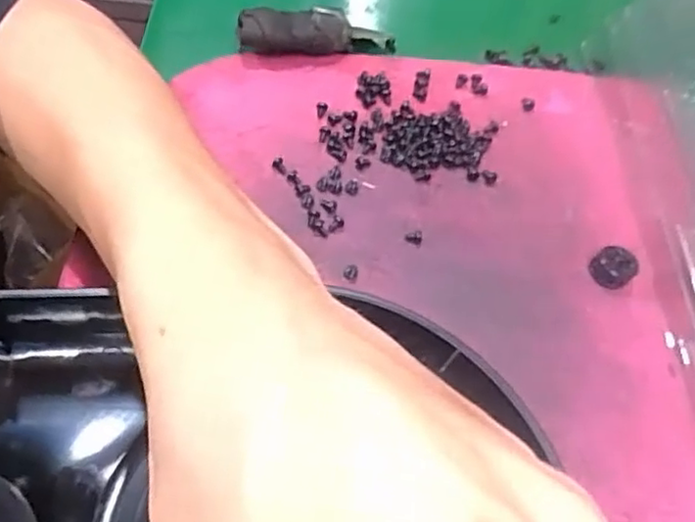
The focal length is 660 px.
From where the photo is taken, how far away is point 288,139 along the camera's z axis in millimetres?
277

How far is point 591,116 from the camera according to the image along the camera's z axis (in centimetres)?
30.2

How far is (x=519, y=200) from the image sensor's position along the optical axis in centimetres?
28.1

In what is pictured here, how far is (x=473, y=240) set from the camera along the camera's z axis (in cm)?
26.8

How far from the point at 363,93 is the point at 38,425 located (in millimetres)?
187

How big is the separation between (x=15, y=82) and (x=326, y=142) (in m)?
0.12

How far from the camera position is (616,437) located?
23.8cm

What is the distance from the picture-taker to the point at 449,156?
0.922ft

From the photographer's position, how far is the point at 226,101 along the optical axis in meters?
0.28

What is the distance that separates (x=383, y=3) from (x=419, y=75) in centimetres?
6.7

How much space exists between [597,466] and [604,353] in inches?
1.59

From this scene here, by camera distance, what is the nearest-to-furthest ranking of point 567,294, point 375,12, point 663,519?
point 663,519 → point 567,294 → point 375,12

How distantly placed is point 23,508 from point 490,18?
29.9 centimetres

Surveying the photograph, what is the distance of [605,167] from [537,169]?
28 mm

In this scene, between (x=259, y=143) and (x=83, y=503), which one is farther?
(x=259, y=143)

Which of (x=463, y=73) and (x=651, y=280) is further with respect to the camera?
(x=463, y=73)

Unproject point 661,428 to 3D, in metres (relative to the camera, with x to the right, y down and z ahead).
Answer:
(0.103, 0.055, 0.242)

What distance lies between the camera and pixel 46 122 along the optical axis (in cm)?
20.3

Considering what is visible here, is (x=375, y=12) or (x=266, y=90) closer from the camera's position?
(x=266, y=90)

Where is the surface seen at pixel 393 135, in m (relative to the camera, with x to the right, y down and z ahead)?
(0.019, -0.054, 0.281)

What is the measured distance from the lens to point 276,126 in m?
0.28

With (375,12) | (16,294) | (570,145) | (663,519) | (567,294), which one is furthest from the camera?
(375,12)

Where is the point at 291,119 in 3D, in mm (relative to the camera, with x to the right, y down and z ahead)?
(-25, -61, 281)
